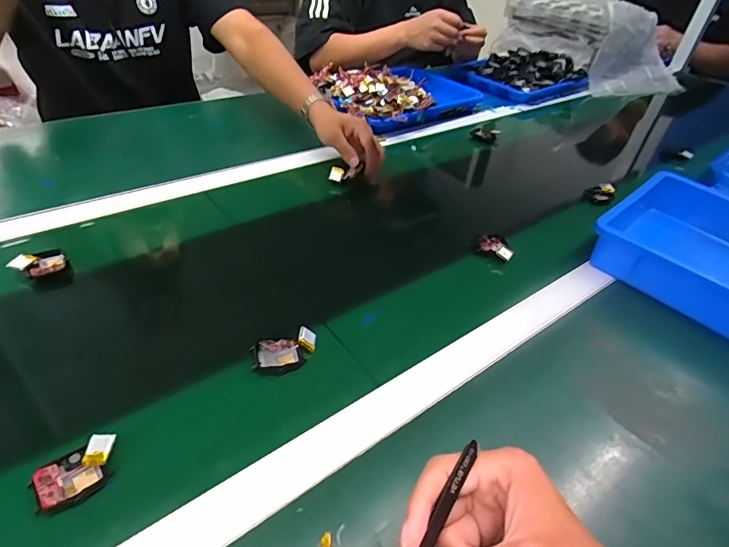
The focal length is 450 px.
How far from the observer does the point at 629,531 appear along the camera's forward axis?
34.0cm

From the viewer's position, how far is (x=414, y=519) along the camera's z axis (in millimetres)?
237

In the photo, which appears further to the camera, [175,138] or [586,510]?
[175,138]

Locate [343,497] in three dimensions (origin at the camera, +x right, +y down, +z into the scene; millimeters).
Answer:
(-16, 166, 333)

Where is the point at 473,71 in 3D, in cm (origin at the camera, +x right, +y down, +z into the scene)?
(27.8, -51.6, 115.0)

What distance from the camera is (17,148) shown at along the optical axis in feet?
2.634

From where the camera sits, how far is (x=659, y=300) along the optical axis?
0.539 metres

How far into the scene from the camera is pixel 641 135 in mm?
1611

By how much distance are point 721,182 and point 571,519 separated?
2.598 feet

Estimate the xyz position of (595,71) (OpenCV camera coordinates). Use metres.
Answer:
(0.613, -0.537, 1.196)

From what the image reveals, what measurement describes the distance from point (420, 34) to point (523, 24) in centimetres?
50.1

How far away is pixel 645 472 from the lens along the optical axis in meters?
0.374

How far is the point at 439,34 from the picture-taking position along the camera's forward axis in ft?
3.151

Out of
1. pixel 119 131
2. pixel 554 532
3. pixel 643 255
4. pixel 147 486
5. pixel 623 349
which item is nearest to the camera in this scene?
pixel 554 532

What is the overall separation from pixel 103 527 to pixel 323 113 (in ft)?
1.933

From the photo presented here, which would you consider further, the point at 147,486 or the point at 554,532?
the point at 147,486

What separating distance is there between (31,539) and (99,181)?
2.413 feet

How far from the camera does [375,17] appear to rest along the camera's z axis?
114.1 centimetres

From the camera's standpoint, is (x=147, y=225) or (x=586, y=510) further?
(x=147, y=225)

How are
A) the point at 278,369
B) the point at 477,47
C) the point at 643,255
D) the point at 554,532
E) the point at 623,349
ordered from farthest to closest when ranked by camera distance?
1. the point at 477,47
2. the point at 643,255
3. the point at 623,349
4. the point at 278,369
5. the point at 554,532

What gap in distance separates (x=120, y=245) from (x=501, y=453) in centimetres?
110.8

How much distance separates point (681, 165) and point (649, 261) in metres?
0.531

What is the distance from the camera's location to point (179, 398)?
1.219ft
